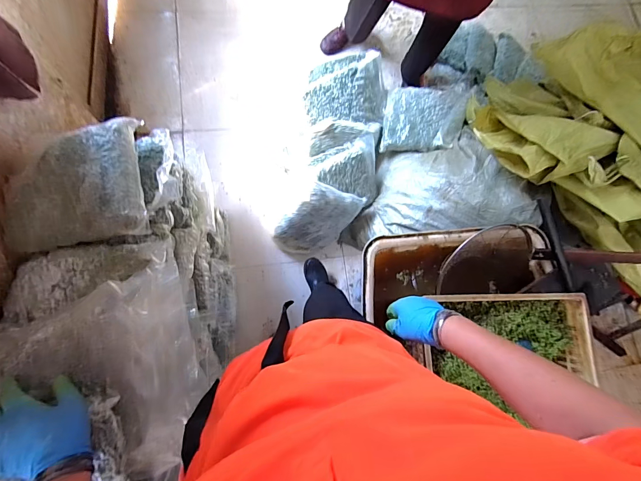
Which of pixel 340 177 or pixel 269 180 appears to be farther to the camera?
pixel 269 180

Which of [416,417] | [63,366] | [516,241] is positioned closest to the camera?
[416,417]

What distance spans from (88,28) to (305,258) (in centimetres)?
123.2

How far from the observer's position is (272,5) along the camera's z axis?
159.2 centimetres

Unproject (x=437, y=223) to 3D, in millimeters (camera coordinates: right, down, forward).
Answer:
(402, -59, 1126)

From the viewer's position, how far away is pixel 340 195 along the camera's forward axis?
1154mm

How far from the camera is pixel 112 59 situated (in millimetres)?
1410

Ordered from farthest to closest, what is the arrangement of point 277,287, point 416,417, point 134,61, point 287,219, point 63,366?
point 134,61 → point 277,287 → point 287,219 → point 63,366 → point 416,417

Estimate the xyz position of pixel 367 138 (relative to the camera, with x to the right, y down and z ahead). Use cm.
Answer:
(16.9, -37.0, 119.0)

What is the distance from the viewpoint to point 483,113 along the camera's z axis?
1.004m

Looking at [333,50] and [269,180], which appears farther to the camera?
[333,50]

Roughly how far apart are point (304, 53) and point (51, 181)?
1249mm

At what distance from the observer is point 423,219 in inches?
44.78

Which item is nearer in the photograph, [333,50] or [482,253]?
[482,253]

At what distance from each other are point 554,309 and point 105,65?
180.9 centimetres

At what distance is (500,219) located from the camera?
105.3 centimetres

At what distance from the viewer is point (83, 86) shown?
3.882 ft

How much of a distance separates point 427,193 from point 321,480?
1.059 m

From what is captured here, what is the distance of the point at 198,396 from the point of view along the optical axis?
56.5 centimetres

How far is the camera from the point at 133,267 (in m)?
0.642

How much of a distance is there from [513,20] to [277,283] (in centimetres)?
171.8

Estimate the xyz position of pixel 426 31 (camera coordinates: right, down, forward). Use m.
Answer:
(0.412, -0.812, 1.276)

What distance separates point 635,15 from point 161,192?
103.86 inches
